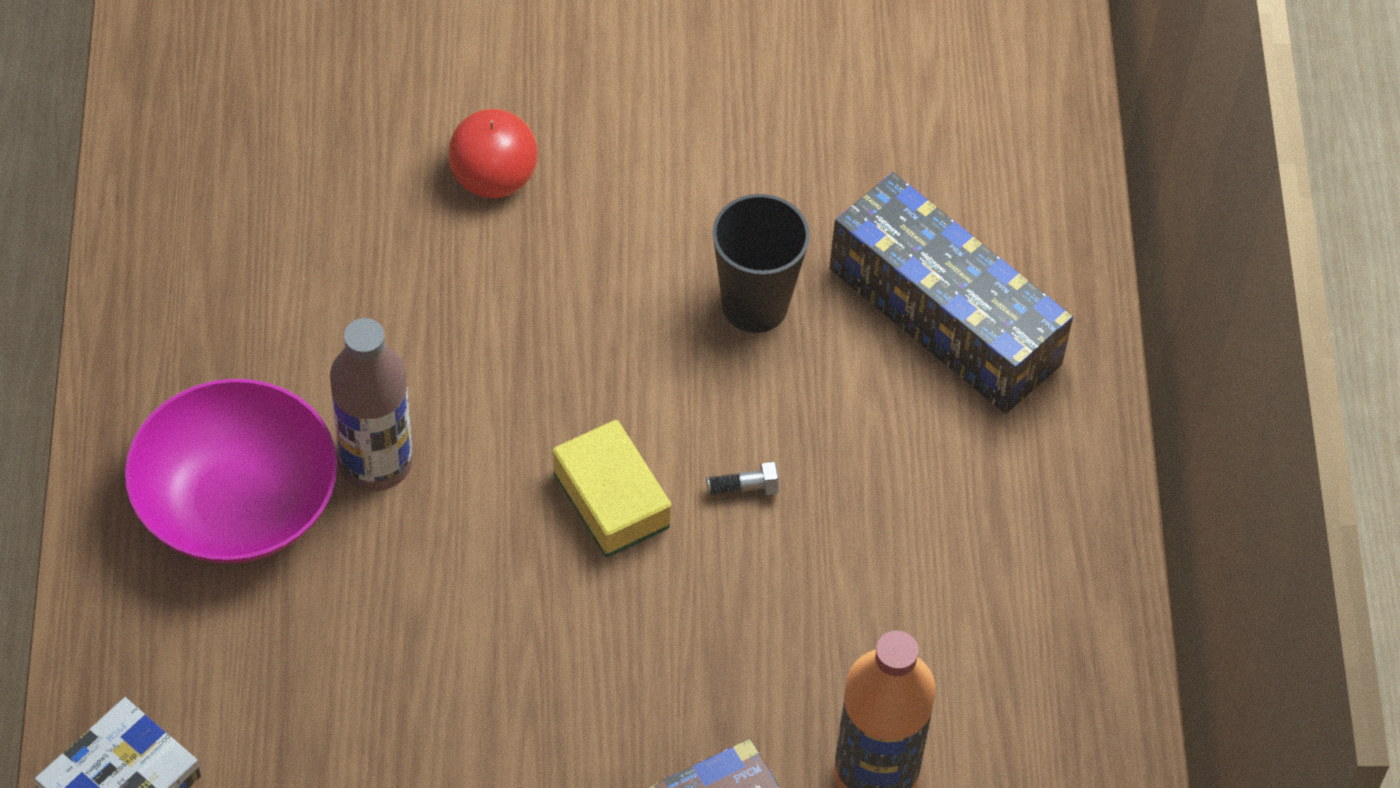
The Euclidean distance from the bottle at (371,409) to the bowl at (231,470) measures 0.17 m.
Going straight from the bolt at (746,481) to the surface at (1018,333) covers 0.25 m.
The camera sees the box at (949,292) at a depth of 2.74 m.
